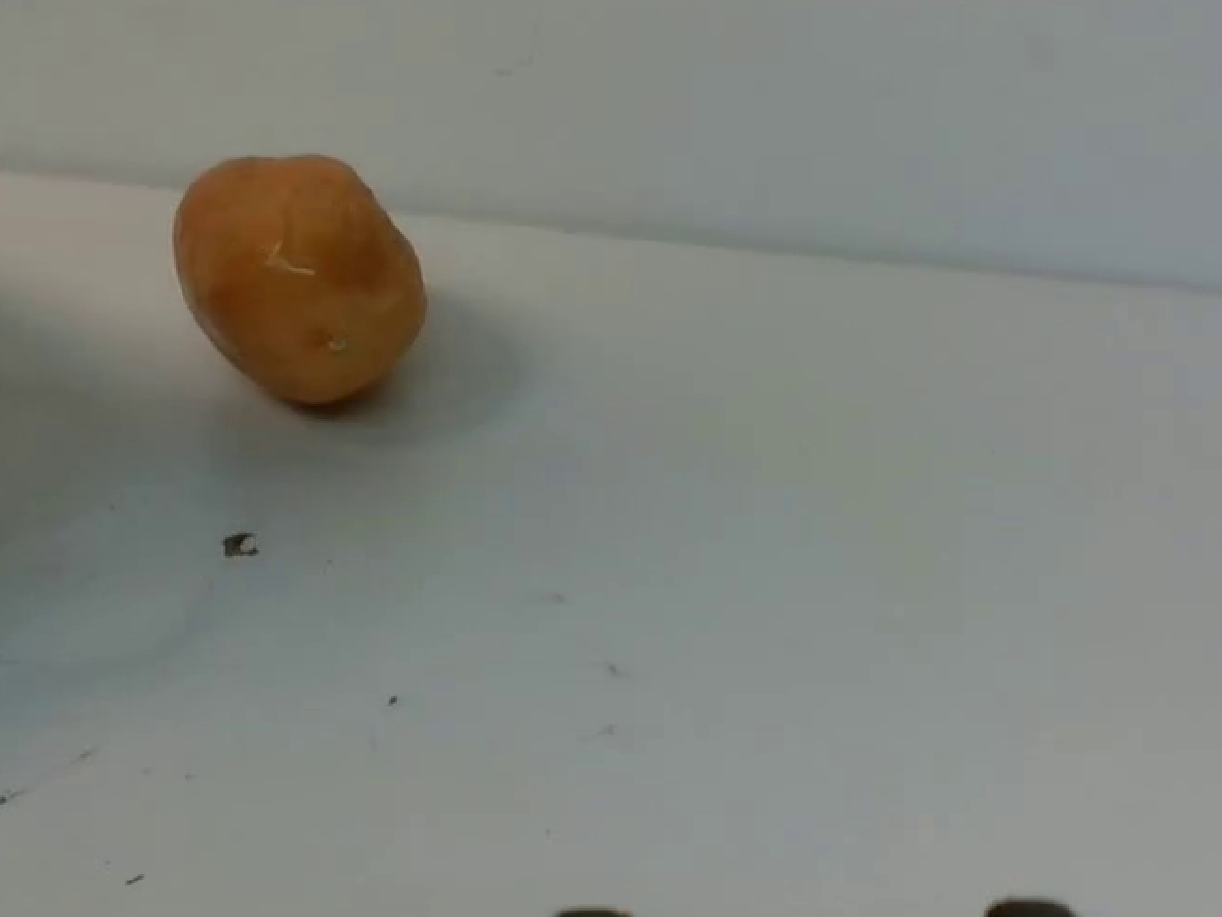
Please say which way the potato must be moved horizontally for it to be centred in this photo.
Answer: right
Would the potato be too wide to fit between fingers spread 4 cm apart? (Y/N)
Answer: Y
